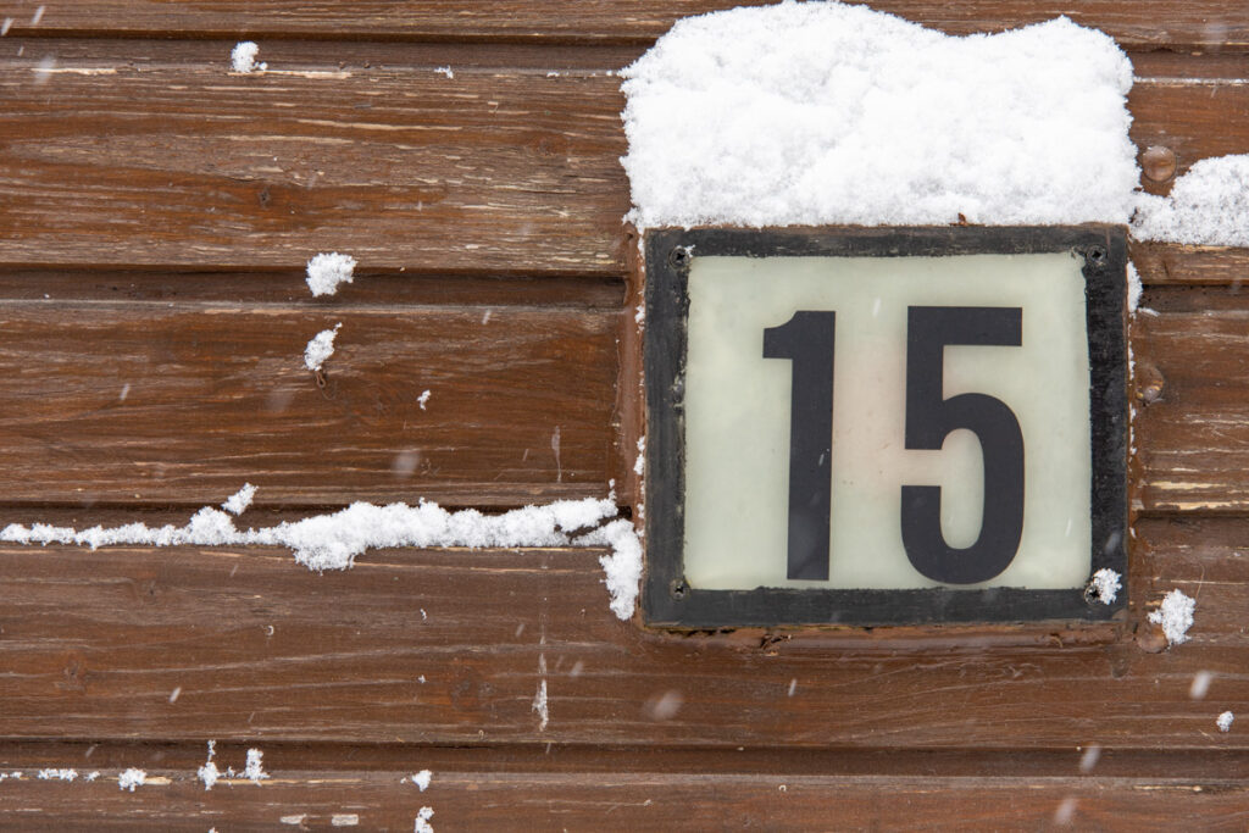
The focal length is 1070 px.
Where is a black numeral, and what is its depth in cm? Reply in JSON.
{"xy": [975, 420], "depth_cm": 50.4}
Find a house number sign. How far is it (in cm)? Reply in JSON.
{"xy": [883, 425], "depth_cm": 50.6}
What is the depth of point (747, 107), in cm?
52.5
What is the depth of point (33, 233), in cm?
53.7
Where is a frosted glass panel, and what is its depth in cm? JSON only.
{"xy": [880, 412], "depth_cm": 50.7}
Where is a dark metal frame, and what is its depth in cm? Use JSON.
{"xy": [875, 604], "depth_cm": 50.7}
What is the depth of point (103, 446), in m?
0.537
